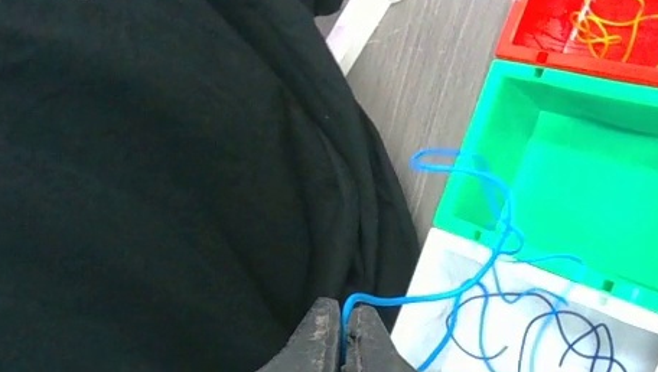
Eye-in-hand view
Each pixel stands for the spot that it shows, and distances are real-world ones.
Can you measure the spot at [566, 127] to the spot at [344, 104]?
Approximately 165 mm.
dist the spot at [377, 167] to the spot at [416, 97]?
It comes to 92 mm.
Depth-wise, the spot at [377, 167] or the spot at [523, 38]: which comes first?
The spot at [523, 38] is closer to the camera.
How do the spot at [416, 97] and the spot at [231, 178] compare, which is closer to the camera?
The nearer one is the spot at [231, 178].
